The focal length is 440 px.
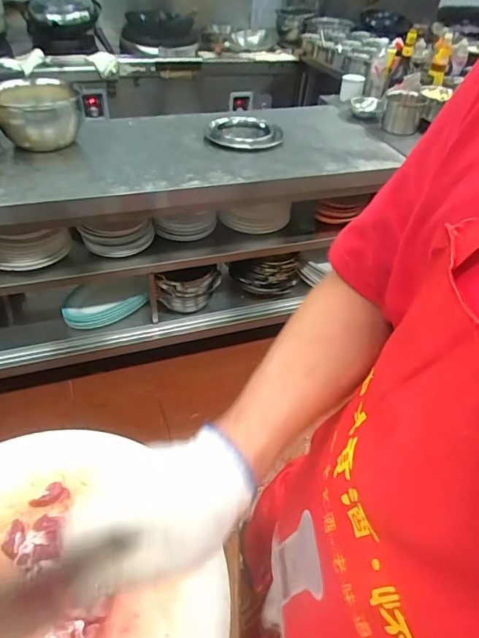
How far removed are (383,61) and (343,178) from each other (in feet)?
3.105

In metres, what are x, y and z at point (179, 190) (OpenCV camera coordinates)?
(-0.169, -0.367, 1.251)

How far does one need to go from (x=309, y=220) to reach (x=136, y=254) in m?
0.653

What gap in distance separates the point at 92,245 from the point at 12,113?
0.441 meters

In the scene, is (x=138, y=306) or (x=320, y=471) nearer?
(x=320, y=471)

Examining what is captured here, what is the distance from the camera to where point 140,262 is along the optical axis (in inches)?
58.63

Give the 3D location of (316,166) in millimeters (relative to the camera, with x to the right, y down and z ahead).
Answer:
(247, -487, 1408)

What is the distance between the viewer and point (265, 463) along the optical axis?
33.8 cm

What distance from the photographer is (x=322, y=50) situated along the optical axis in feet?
8.163

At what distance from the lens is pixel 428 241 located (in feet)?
0.892

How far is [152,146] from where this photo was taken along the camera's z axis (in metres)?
1.496

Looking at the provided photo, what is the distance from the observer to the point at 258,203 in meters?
1.395

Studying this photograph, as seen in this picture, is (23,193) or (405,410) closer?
(405,410)

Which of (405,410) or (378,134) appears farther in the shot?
(378,134)

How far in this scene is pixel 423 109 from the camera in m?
1.721

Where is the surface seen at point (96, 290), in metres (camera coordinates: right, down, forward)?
(-0.552, -0.111, 1.699)

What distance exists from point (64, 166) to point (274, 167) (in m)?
0.629

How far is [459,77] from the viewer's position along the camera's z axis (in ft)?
6.861

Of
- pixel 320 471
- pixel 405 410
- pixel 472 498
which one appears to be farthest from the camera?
pixel 320 471

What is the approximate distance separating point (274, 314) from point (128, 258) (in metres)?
0.638

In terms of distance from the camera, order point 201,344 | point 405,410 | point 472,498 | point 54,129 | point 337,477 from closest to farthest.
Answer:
point 472,498 < point 405,410 < point 337,477 < point 54,129 < point 201,344

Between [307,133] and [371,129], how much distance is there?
1.033 ft

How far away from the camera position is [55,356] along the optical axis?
155.6 cm
